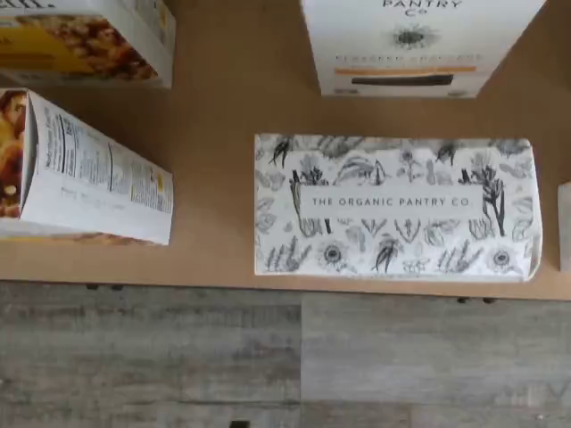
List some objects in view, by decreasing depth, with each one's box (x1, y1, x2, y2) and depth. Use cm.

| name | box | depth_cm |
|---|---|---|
| yellow and white box | [0, 0, 176, 87] | 35.0 |
| yellow and white box | [302, 0, 545, 98] | 32.7 |
| yellow and white box | [0, 89, 174, 245] | 25.7 |
| white patterned box | [255, 135, 542, 282] | 22.6 |

